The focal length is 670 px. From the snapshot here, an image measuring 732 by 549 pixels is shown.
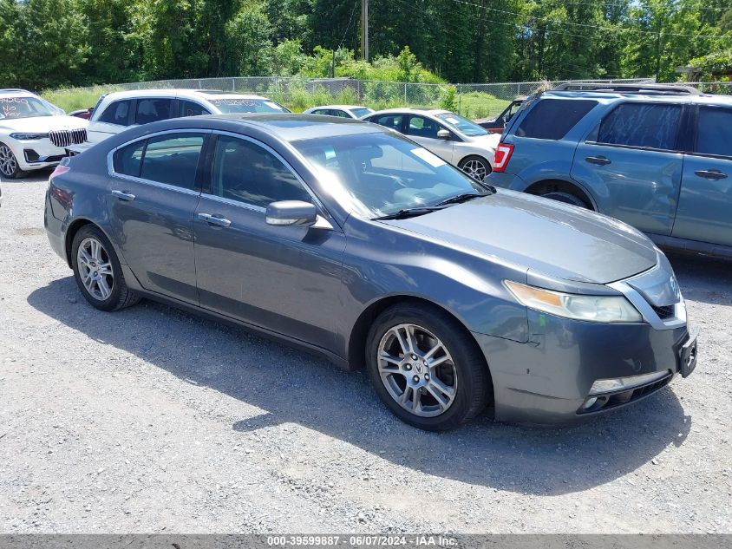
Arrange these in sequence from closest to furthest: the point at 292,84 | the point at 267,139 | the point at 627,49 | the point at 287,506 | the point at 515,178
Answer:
the point at 287,506, the point at 267,139, the point at 515,178, the point at 292,84, the point at 627,49

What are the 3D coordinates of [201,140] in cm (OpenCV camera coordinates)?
(-116, -95, 476)

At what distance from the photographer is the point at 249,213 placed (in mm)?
4379

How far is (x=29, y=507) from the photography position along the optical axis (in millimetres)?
3157

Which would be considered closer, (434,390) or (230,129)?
(434,390)

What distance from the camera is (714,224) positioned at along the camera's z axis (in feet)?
20.4

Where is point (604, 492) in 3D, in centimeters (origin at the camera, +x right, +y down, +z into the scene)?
(115, 105, 325)

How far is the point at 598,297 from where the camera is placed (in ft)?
11.4

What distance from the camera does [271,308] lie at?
170 inches

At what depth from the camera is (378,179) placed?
4.49 m

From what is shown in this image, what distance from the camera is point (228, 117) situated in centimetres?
491

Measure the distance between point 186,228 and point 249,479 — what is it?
2007mm

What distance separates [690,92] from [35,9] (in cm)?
4825

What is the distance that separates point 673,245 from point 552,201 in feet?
7.24

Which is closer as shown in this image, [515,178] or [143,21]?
[515,178]

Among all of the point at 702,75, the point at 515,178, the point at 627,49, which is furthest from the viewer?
the point at 627,49

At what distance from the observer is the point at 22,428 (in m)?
3.85

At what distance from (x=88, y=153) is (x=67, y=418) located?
254cm

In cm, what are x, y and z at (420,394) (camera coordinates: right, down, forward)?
(30, 67, 377)

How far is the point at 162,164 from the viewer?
502 centimetres

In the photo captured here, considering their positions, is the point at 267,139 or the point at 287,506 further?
the point at 267,139

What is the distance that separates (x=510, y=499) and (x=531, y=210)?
2045 mm

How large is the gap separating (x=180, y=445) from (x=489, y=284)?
6.15 feet
